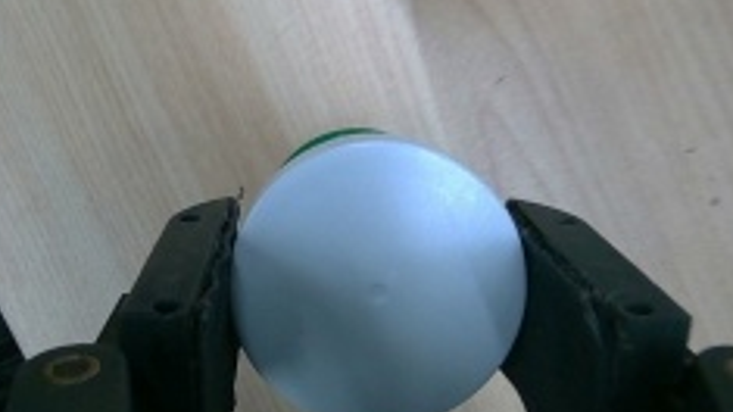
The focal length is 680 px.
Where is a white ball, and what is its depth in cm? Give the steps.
Location: (378, 251)
Opposite edges: (235, 280), (525, 280)
Span in the image = 525 − 235 = 290 px
Real span ≈ 3.8 cm
Distance from the camera = focal length × real span ÷ span in the image = 680 × 3.8 ÷ 290 = 8.9 cm
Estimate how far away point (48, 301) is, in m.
0.175
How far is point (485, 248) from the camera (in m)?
0.088
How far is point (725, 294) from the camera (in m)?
0.169
